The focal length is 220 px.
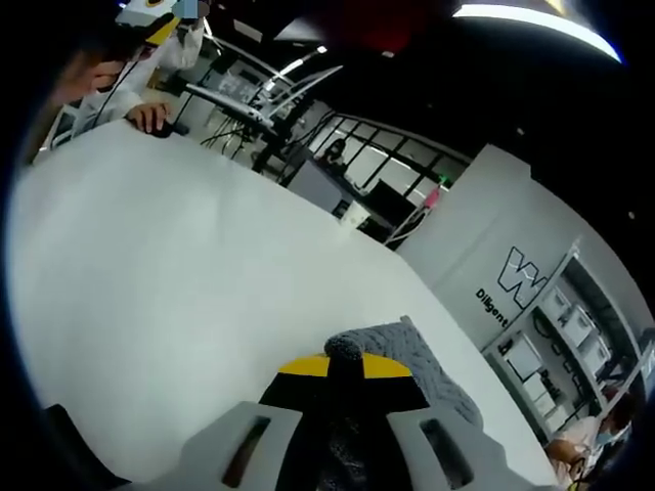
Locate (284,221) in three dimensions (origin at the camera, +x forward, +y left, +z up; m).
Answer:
(0.395, 0.107, 0.067)

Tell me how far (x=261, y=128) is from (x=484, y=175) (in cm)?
279.6

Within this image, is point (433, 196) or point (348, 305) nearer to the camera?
point (348, 305)

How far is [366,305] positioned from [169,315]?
0.967 feet

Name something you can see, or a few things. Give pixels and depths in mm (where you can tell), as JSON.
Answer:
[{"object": "grey knitted towel", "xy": [420, 359]}, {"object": "white table", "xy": [174, 266], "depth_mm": 148}]

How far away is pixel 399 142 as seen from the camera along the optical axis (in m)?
4.24

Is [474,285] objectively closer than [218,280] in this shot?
No

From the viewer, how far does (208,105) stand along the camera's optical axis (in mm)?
2369

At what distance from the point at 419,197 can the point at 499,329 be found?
8.612 ft

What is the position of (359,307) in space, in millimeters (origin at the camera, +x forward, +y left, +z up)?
(333, -30, -79)

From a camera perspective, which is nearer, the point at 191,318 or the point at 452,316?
the point at 191,318

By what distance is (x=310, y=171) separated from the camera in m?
2.51

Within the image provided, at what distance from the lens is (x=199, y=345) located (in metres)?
0.12

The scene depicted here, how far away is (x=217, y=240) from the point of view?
21.9 centimetres

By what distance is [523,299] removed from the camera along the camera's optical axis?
5.747 ft

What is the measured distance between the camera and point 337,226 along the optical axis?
649 millimetres

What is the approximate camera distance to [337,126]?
5.62 meters

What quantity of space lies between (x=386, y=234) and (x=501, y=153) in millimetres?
2033
